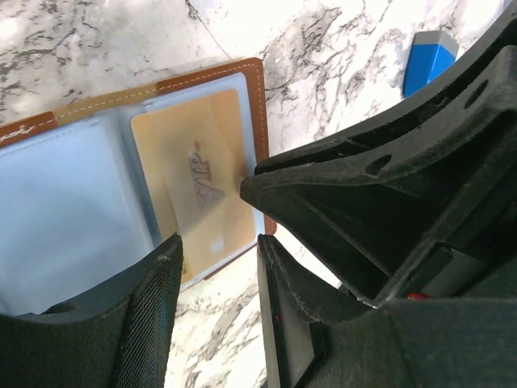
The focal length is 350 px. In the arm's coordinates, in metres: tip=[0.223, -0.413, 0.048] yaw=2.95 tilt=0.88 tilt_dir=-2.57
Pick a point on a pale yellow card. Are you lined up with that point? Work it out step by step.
Pale yellow card: pixel (189, 133)
Going straight down, the gripper lands at: (185, 224)
Error right in the image ~ 0.004 m
Error up in the image ~ 0.043 m
Image right, in the arm's axes = (cos(yaw), sin(yaw)) = (cos(2.95), sin(2.95)) = (-0.982, 0.190)
Image up, in the arm's axes = (-sin(yaw), cos(yaw)) = (-0.190, -0.982)
Move = error right * image right + error up * image up = 0.004 * (-0.982, 0.190) + 0.043 * (-0.190, -0.982) = (-0.012, -0.041) m
Goal = tip + move = (0.223, -0.413) + (-0.012, -0.041) = (0.211, -0.454) m
Distance to move = sqrt((-0.012)**2 + (-0.041)**2) = 0.043 m
Lined up (within 0.02 m)? 0.043 >= 0.02, so no
